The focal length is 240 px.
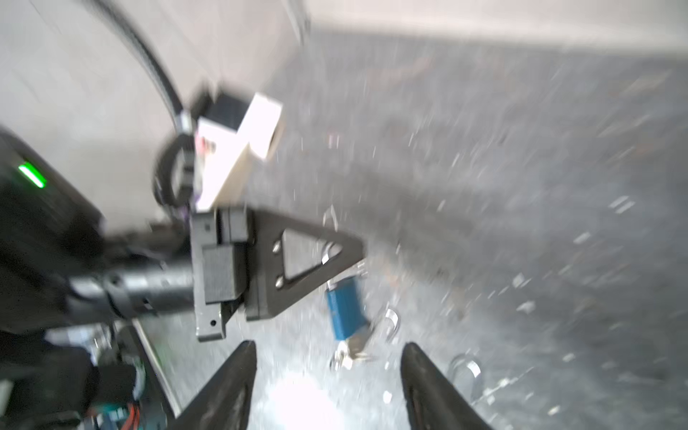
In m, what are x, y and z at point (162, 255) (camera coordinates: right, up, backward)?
(-0.097, -0.022, -0.140)

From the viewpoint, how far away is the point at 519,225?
0.278m

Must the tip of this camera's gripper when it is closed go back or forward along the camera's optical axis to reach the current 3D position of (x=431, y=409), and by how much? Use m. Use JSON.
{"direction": "back", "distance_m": 0.027}

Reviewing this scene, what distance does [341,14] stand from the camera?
0.580m

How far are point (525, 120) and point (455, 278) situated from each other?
8.99 inches

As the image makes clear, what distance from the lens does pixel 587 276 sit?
0.240m

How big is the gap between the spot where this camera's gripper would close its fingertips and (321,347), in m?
0.230

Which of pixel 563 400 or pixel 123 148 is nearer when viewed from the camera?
pixel 563 400

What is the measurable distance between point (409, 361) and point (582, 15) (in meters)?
0.524

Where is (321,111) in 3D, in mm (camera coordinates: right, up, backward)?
(-14, 193, -477)

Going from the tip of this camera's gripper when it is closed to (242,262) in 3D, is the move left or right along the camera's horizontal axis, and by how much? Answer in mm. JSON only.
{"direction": "left", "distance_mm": 49}

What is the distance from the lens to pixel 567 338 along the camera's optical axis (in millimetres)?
227

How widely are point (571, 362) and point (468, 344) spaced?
82 mm

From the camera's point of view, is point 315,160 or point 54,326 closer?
point 54,326

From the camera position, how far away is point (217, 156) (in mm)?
157

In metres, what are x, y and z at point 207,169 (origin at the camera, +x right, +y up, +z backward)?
(-0.079, 0.028, -0.156)

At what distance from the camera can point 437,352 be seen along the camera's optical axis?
25.7cm

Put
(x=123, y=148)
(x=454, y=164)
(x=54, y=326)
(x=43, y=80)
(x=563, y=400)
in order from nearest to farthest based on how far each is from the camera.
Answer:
(x=54, y=326), (x=563, y=400), (x=454, y=164), (x=43, y=80), (x=123, y=148)

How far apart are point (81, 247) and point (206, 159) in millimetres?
83

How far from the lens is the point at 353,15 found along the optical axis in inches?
22.08

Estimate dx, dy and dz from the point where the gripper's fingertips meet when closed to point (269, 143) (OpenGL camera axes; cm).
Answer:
(-4.1, 9.8, -7.5)

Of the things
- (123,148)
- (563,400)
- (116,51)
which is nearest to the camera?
(563,400)

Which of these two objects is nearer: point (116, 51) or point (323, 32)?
point (116, 51)

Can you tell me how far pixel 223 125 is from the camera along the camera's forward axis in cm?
16.1

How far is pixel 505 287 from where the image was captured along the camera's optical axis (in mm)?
260

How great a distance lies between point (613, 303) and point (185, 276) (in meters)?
0.365

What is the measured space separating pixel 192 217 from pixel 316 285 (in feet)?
0.283
